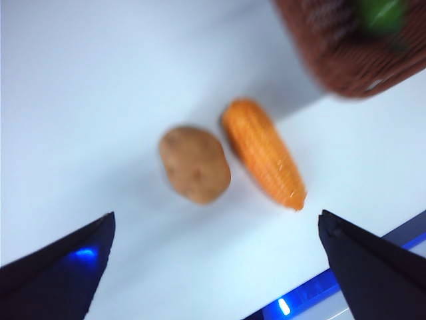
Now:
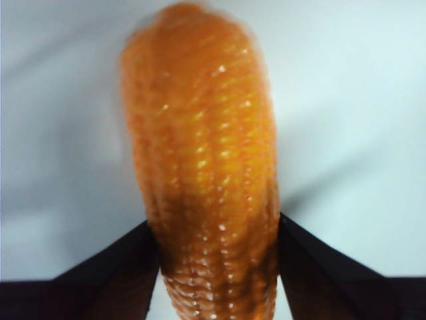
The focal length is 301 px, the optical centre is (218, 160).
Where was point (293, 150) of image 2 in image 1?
[303, 169]
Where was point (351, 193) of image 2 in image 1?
[332, 190]
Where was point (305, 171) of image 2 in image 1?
[309, 178]
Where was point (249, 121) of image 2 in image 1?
[281, 142]
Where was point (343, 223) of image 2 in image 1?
[329, 205]
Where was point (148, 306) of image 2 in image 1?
on the gripper
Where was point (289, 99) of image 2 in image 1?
[300, 148]
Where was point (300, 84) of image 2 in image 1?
[305, 143]
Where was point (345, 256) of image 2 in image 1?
on the gripper
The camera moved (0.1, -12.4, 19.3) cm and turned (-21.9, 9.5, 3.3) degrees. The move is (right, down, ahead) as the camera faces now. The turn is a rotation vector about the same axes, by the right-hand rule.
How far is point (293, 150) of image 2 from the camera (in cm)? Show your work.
In image 1: (303, 169)
Lens distortion: small
Without the rotation = (303, 169) rotated by (21.9, -9.5, -3.3) degrees = (251, 47)
Parallax in y = 47 − 150 = -103 px
Pixels from centre = 47 − 160 = -113 px
Depth = (focal length × move down − pixels from centre × move ahead) ÷ parallax = (301 × (-12.4) − (-113) × 19.3) ÷ (-103) = (-3732.4 − (-2180.9)) ÷ (-103) = -1551.5 ÷ (-103) = 15.1 cm
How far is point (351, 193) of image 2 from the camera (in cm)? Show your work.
In image 1: (332, 190)
Lens distortion: small
Without the rotation = (332, 190) rotated by (21.9, -9.5, -3.3) degrees = (279, 68)
Parallax in y = 68 − 193 = -125 px
Pixels from centre = 68 − 160 = -92 px
Depth = (focal length × move down − pixels from centre × move ahead) ÷ parallax = (301 × (-12.4) − (-92) × 19.3) ÷ (-125) = (-3732.4 − (-1775.6)) ÷ (-125) = -1956.8 ÷ (-125) = 15.7 cm
